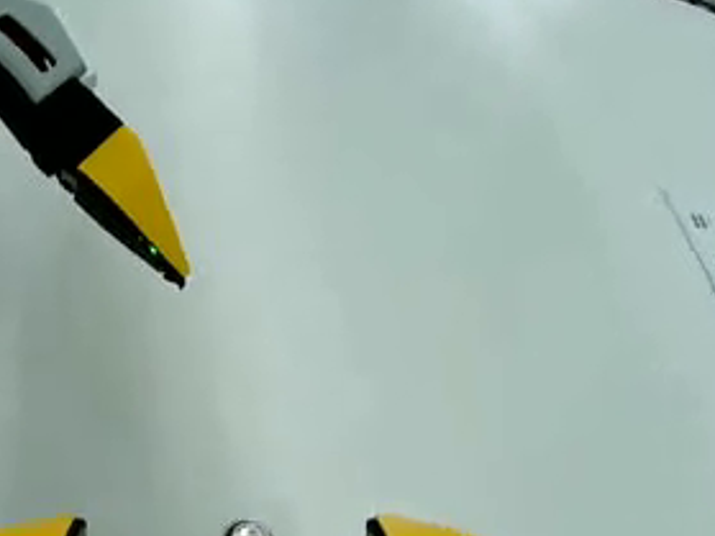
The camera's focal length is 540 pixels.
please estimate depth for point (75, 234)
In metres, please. 0.253 metres, roughly.
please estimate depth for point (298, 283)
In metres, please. 0.264 metres, roughly.
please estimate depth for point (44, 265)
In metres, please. 0.238 metres, roughly.
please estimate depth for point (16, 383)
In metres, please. 0.201 metres, roughly.
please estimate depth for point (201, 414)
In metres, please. 0.216 metres, roughly.
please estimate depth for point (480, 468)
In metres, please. 0.228 metres, roughly.
